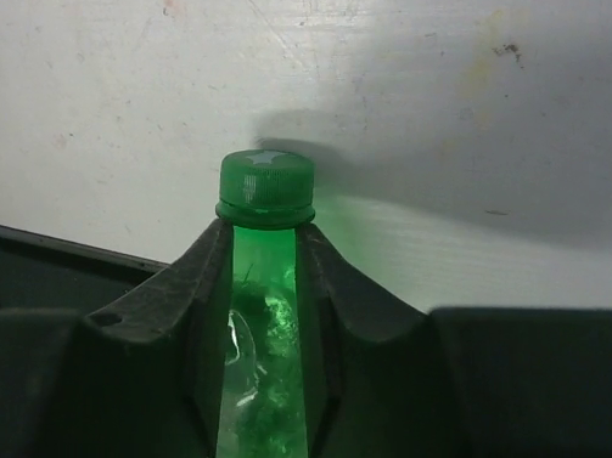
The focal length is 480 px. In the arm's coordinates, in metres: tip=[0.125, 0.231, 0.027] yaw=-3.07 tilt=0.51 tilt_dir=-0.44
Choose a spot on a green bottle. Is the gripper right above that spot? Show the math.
Green bottle: pixel (267, 191)
Where the gripper would land: (265, 229)
Gap right in the picture ≈ 0.001 m
Gap up in the picture ≈ 0.018 m
Picture right, in the arm's axes = (cos(yaw), sin(yaw)) = (cos(-3.07), sin(-3.07)) = (-0.997, -0.072)
Picture up, in the arm's axes = (-sin(yaw), cos(yaw)) = (0.072, -0.997)
Move = gap right × picture right + gap up × picture up = 0.001 × (-0.997, -0.072) + 0.018 × (0.072, -0.997) = (0.000, -0.018) m
Target = tip + move = (0.125, 0.231) + (0.000, -0.018) = (0.125, 0.213) m
Length of the move = √(0.000² + (-0.018)²) = 0.018 m
Lined up (within 0.02 m)? 0.018 < 0.02, so yes
